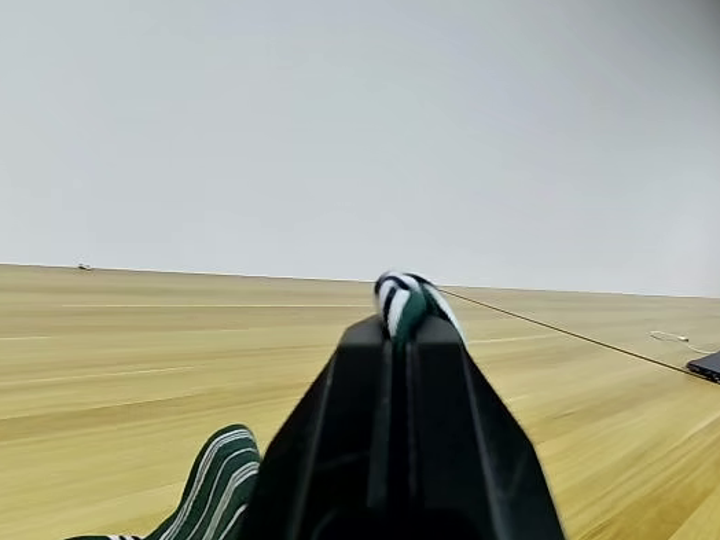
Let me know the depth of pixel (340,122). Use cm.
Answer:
87.8 centimetres from the camera.
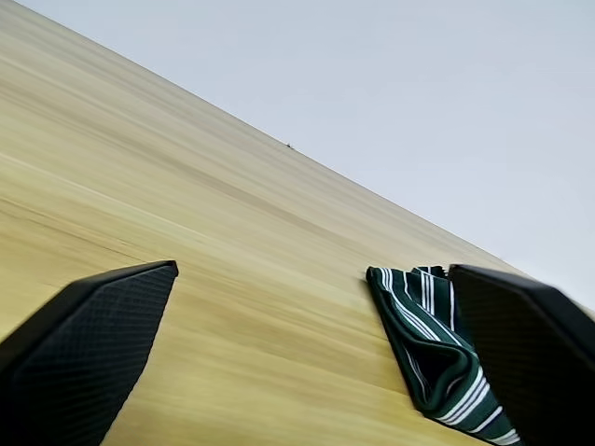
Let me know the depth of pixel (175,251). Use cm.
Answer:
18.4 centimetres from the camera.
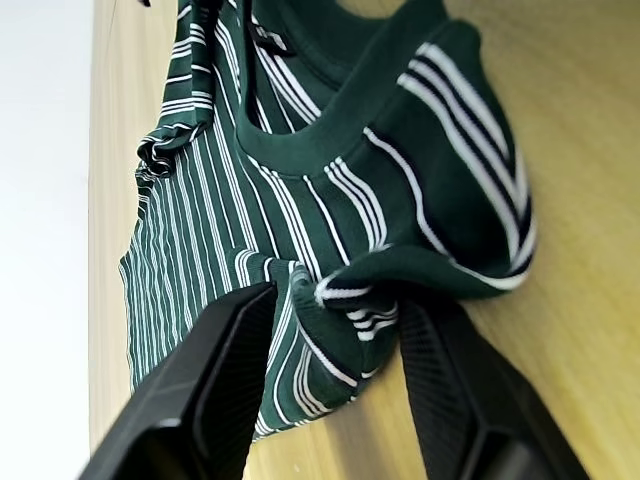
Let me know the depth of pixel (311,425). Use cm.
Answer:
12.6 centimetres from the camera.
